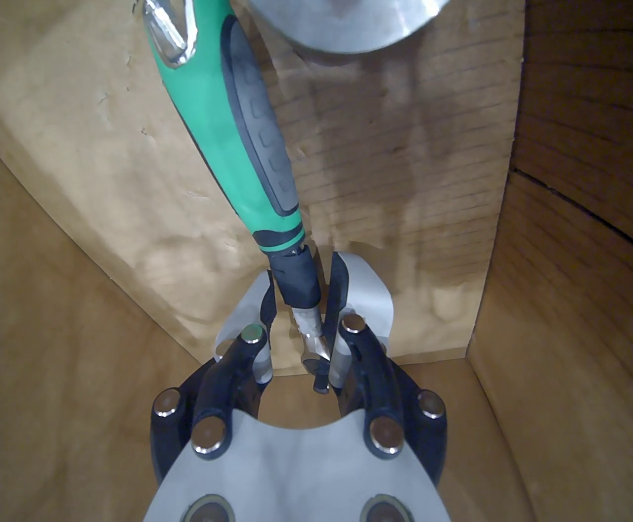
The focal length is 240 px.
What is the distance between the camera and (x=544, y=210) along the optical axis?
0.275ft

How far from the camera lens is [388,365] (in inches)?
2.91

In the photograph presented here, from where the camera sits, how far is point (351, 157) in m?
0.10

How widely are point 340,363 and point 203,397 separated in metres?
0.04

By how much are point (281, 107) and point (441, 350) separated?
18.9 centimetres

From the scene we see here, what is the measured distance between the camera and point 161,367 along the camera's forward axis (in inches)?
6.72

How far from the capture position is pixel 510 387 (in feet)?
0.42

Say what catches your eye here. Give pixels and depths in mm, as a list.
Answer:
- box (99, 369): 129 mm

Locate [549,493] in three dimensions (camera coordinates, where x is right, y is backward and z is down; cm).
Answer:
(11.7, -10.0, 11.2)

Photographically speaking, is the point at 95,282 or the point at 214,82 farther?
the point at 95,282

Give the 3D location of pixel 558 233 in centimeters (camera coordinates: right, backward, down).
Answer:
(8.9, -8.0, -1.1)

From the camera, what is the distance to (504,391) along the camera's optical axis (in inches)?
5.32

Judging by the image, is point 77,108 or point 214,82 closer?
point 214,82

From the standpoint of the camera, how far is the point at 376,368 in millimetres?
72

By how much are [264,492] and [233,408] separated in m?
0.02

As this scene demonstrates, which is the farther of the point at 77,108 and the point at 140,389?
the point at 140,389

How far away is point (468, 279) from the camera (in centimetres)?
13.4

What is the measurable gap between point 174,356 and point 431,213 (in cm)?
20.3
